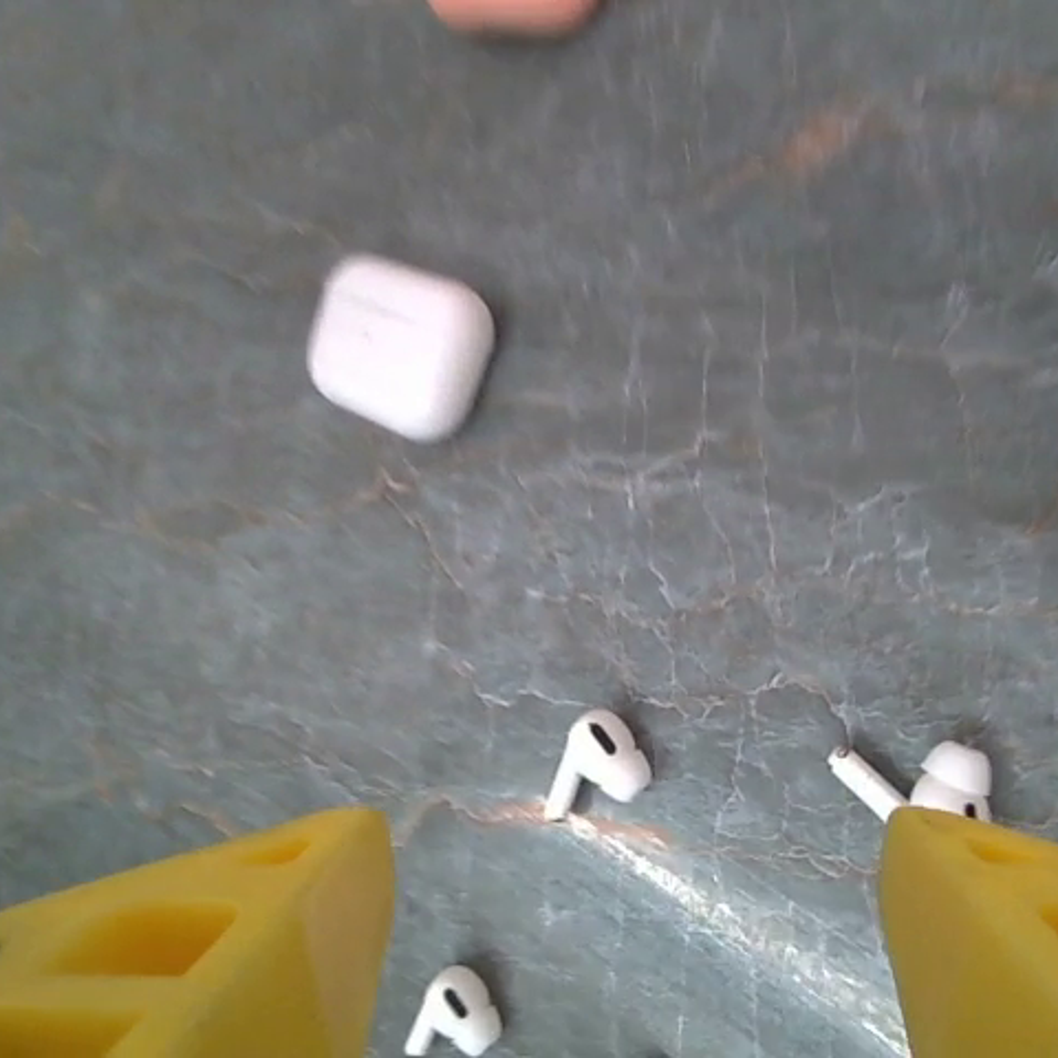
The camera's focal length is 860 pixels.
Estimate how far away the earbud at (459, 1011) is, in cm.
22.1
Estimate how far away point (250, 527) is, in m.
0.29
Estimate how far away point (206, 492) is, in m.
0.30
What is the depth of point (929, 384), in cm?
18.2
